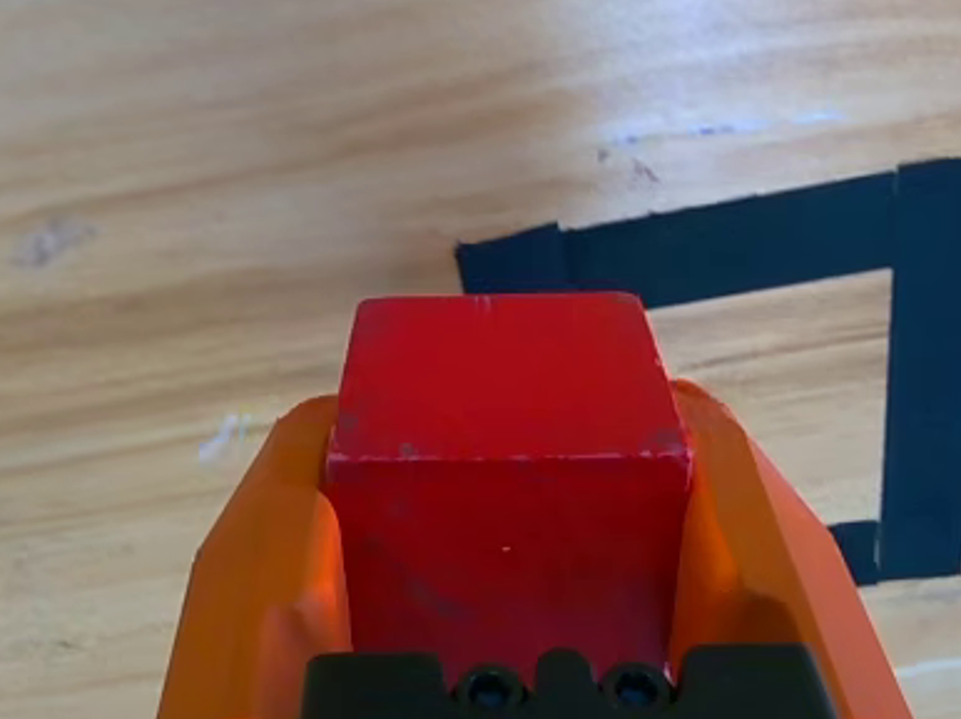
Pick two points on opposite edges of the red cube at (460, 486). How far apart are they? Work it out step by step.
Actual size ≈ 4.0 cm
Edges: (327, 491), (690, 480)
Apparent size = sqrt((690 - 327)^2 + (491 - 480)^2) = 363 px
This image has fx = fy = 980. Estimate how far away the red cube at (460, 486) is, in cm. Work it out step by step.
Distance = focal length * actual size / apparent size = 980 * 4.0 / 363 = 10.8 cm
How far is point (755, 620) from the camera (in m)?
0.095
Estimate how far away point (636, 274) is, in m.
0.191
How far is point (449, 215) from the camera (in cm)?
18.6
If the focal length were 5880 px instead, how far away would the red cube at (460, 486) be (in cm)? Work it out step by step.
Distance = focal length * actual size / apparent size = 5880 * 4.0 / 363 = 64.8 cm
